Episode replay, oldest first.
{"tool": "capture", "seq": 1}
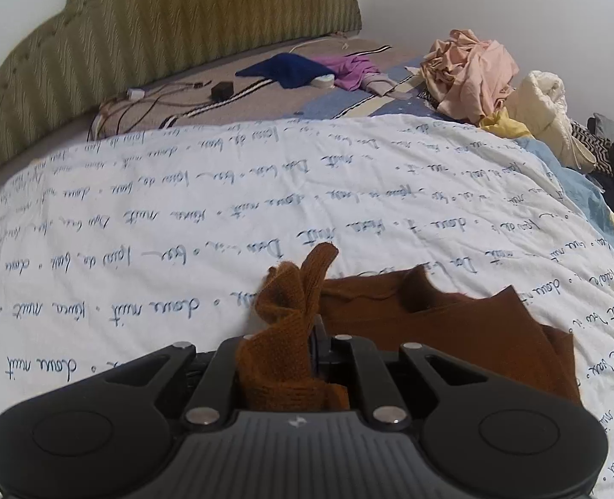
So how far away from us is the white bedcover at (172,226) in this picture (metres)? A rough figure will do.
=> 0.35
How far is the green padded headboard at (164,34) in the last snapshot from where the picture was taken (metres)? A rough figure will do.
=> 0.77
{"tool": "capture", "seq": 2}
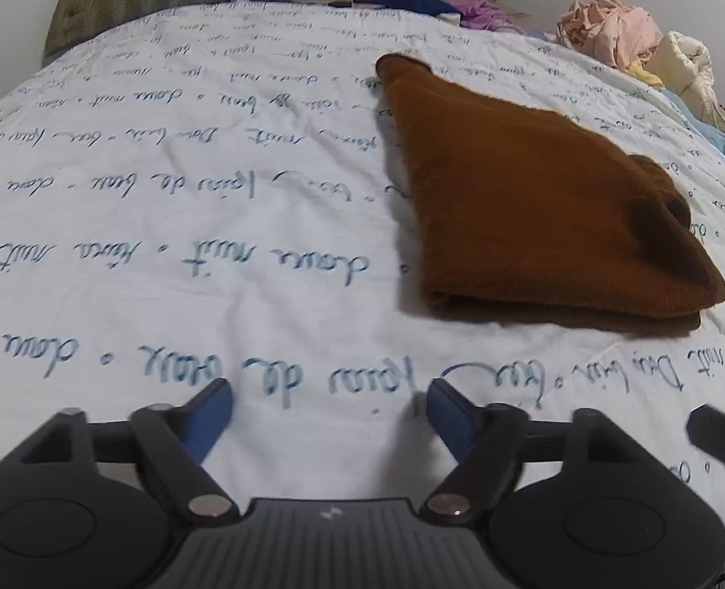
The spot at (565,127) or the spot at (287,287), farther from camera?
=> spot at (565,127)
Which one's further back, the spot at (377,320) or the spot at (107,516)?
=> spot at (377,320)
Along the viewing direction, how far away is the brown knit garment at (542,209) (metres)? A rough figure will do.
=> 0.21
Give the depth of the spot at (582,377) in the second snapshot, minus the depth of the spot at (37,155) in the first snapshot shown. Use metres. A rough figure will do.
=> -0.44
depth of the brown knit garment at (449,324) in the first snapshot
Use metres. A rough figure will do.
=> 0.28
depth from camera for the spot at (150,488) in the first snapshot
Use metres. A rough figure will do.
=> 0.04
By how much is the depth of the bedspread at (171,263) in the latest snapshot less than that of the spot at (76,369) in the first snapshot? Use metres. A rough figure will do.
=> 0.03
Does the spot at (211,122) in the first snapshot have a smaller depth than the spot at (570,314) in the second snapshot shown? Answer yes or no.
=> no
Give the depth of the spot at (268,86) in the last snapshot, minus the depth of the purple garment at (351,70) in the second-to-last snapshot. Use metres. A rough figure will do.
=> -0.52
